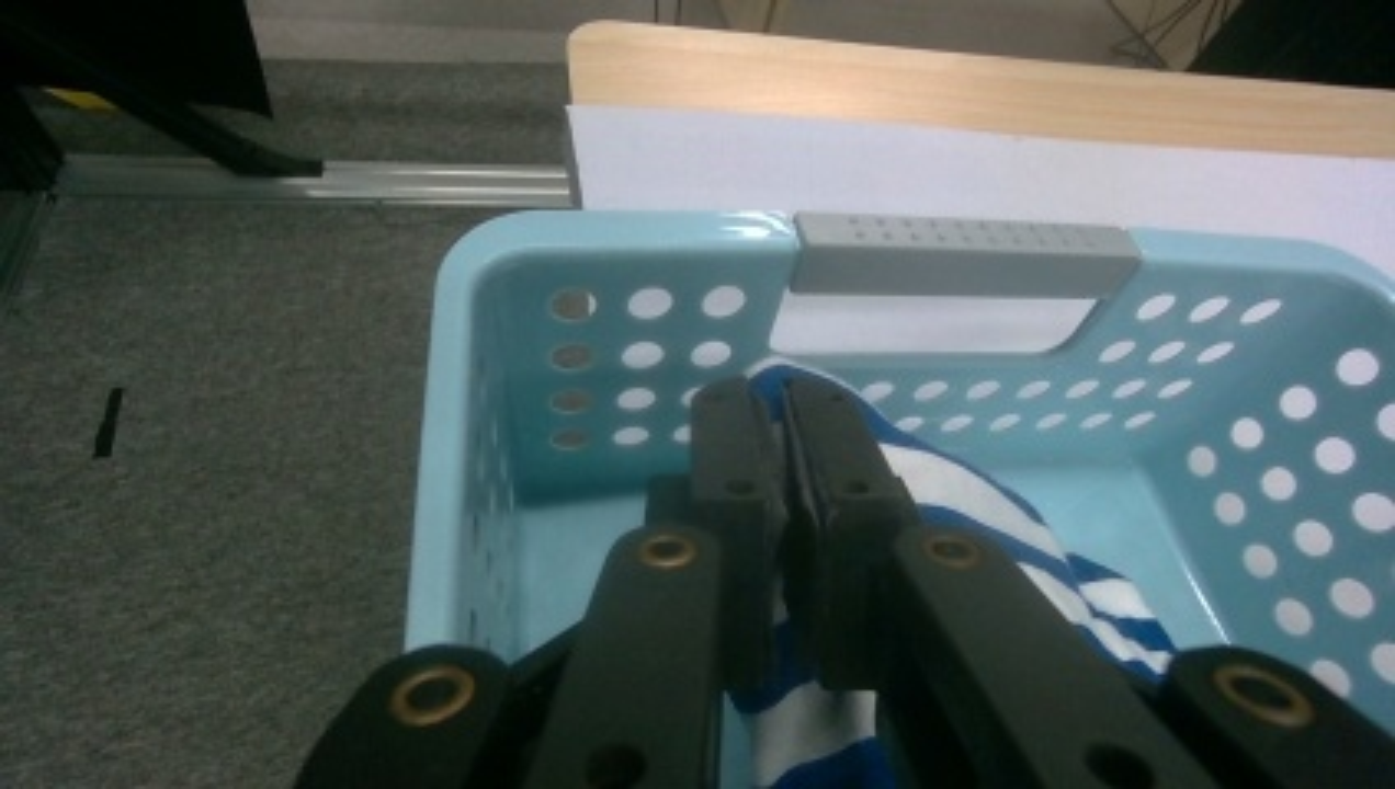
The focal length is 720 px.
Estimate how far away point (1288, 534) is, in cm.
18.2
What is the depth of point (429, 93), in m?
1.229
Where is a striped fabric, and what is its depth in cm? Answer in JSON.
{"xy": [968, 501], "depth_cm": 11.1}
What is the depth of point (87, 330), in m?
0.921
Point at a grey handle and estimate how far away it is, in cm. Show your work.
Pixel: (962, 258)
Edges: (965, 294), (966, 221)
Size in pixels = √((966 - 965)² + (294 - 221)²) = 73 px
True size ≈ 1.5 cm
Depth = focal length × true size / size in pixels = 720 × 1.5 / 73 = 14.8 cm
